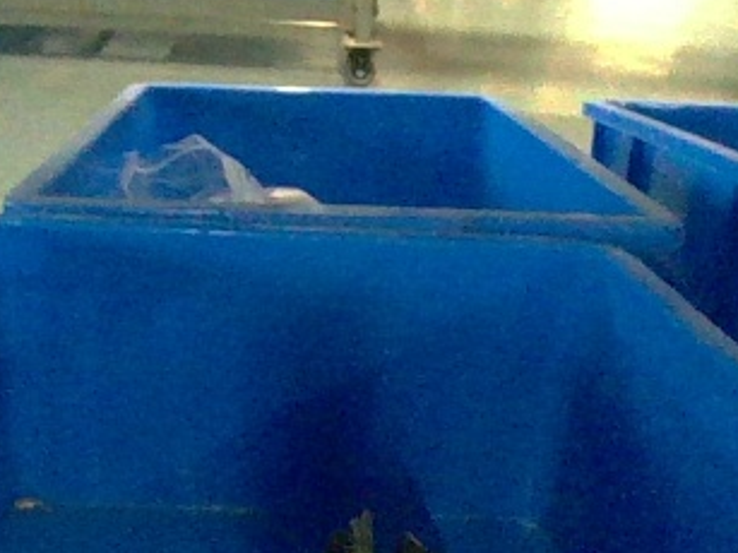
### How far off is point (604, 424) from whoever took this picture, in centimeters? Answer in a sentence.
From where the picture was taken, point (604, 424) is about 44.9cm away.

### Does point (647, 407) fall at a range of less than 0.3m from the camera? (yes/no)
no

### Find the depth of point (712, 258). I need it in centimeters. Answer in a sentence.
The estimated depth of point (712, 258) from the camera is 70.1cm.

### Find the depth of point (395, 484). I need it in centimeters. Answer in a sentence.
Point (395, 484) appears at a camera distance of 50.7cm.

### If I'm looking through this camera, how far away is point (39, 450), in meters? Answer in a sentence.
Point (39, 450) has a depth from the camera of 0.488m.

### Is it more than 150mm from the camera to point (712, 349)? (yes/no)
yes

